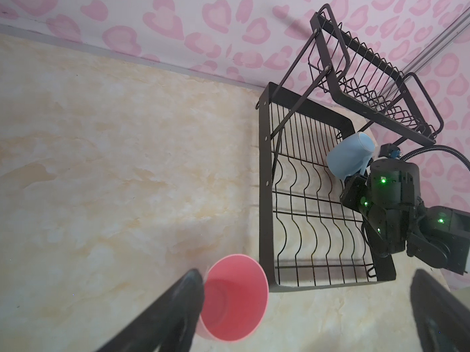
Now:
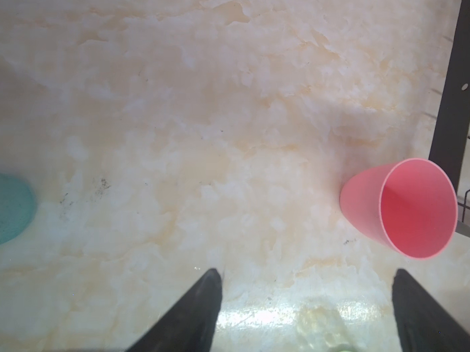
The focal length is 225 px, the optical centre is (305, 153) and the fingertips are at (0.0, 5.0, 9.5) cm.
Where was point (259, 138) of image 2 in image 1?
[77, 293]
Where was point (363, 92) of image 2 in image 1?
[195, 206]
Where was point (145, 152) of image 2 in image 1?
out of view
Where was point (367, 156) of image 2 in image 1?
[209, 260]
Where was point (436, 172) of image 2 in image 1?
[247, 263]
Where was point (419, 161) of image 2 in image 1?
[232, 258]
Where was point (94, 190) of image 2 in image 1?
out of view
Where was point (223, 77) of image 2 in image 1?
[18, 244]
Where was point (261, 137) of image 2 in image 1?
[80, 291]
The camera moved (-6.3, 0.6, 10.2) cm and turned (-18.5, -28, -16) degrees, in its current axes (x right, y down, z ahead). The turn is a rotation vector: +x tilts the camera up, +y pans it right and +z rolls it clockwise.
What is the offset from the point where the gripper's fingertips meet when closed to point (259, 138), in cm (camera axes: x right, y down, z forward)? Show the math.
Match in image 1: (77, 293)
Lens distortion: small
Without the rotation = (77, 293) rotated by (18.5, 28, 16) degrees = (233, 152)
Parallax in x = 233 - 259 = -26 px
Pixels from centre = 233 - 305 = -72 px
Depth = (focal length × move right - pixels from centre × move ahead) / parallax = (225 × (-6.3) - (-72) × 10.2) / (-26) = (-1417.5 - (-734.4)) / (-26) = -683.1 / (-26) = 26.3 cm
Right of the camera = (x - centre x) × depth / focal length = (259 - 305) × 26.3 / 225 = -5.4 cm
Down from the camera = (y - centre y) × depth / focal length = (138 - 153) × 26.3 / 225 = -1.8 cm
Offset = (right, down, depth) - fingertips = (-5.4, -1.8, 26.3) - (0.0, 5.0, 9.5) = (-5.4, -6.8, 16.8) cm
Would closing now pinch that exact spot? no
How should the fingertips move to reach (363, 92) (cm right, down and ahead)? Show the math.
Match in image 1: (195, 206)
Lens distortion: small
Without the rotation = (195, 206) rotated by (18.5, 28, 16) degrees = (313, 116)
Parallax in x = 313 - 363 = -50 px
Pixels from centre = 313 - 305 = 8 px
Depth = (focal length × move right - pixels from centre × move ahead) / parallax = (225 × (-6.3) - 8 × 10.2) / (-50) = (-1417.5 - 81.6) / (-50) = -1499.1 / (-50) = 30.0 cm
Right of the camera ≈ 7.7 cm
Down from the camera ≈ -7.8 cm
Offset = (right, down, depth) - fingertips = (7.7, -7.8, 30.0) - (0.0, 5.0, 9.5) = (7.7, -12.8, 20.5) cm
Would closing now pinch that exact spot? no
